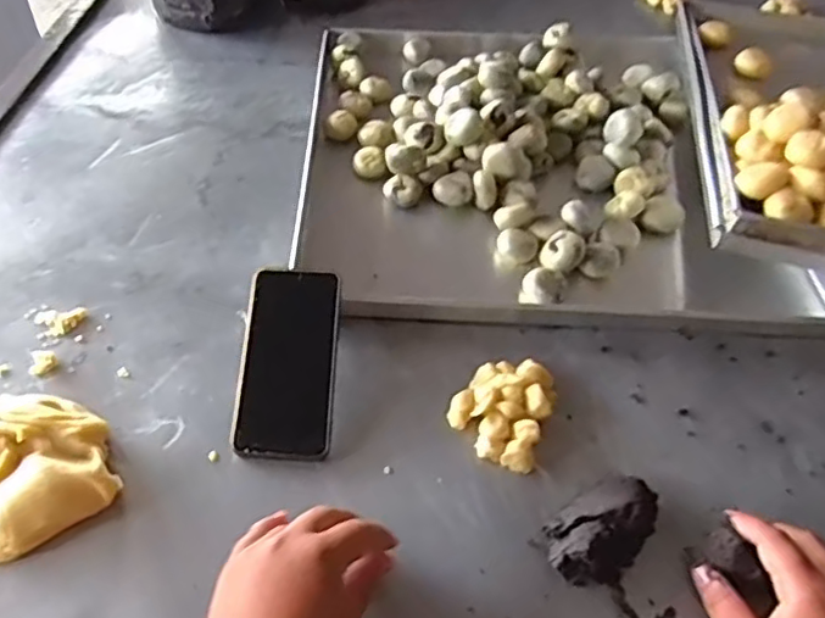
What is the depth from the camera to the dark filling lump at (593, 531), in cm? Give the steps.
Opposite edges: (542, 531), (654, 531)
Actual span across the view ≈ 8.0 cm
Span in pixels = 654 - 542 = 112 px
Focal length ≈ 720 px
Depth = focal length × actual span / span in pixels = 720 × 8.0 / 112 = 51.4 cm
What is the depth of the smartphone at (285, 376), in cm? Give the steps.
Opposite edges: (294, 270), (279, 459)
Actual span across the view ≈ 15.8 cm
Span in pixels = √((294 - 279)² + (459 - 270)²) = 190 px
Depth = focal length × actual span / span in pixels = 720 × 15.8 / 190 = 59.9 cm
